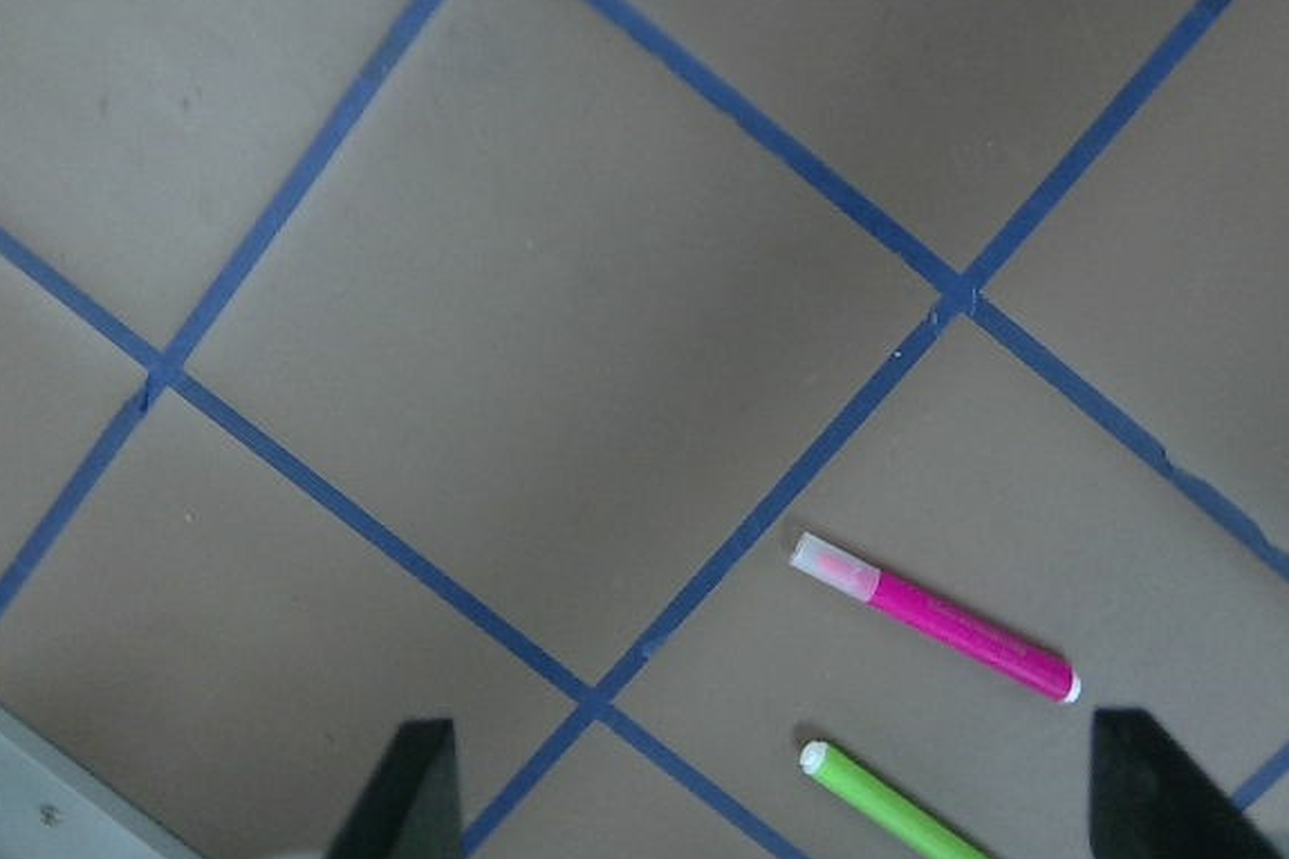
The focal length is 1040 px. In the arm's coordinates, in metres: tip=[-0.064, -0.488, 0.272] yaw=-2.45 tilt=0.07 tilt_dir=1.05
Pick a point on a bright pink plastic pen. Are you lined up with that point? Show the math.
Bright pink plastic pen: at (1048, 673)
Where the gripper would land: (765, 409)
Error right in the picture ≈ 0.116 m
Error up in the picture ≈ -0.113 m
Picture right, in the arm's axes = (cos(yaw), sin(yaw)) = (cos(-2.45), sin(-2.45)) = (-0.770, -0.638)
Picture up, in the arm's axes = (-sin(yaw), cos(yaw)) = (0.638, -0.770)
Move = error right × picture right + error up × picture up = 0.116 × (-0.770, -0.638) + (-0.113) × (0.638, -0.770) = (-0.161, 0.013) m
Goal = tip + move = (-0.064, -0.488) + (-0.161, 0.013) = (-0.225, -0.475) m
Length of the move = √((-0.161)² + 0.013²) = 0.162 m
Lined up (within 0.02 m)? 0.162 ≥ 0.02, so no
